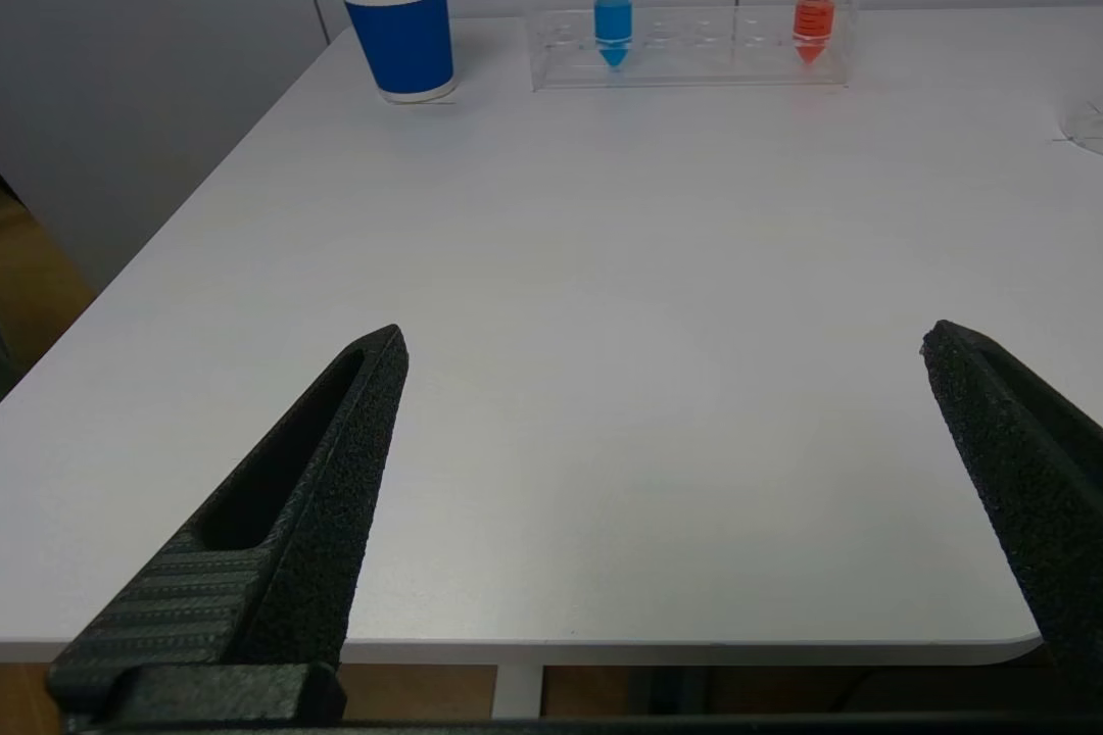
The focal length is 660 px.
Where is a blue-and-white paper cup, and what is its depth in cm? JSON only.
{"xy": [417, 52], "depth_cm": 46.6}
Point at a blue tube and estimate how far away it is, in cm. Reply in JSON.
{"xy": [612, 49], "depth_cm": 49.4}
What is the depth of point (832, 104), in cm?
47.6
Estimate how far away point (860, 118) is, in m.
0.461
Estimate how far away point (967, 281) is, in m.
0.339
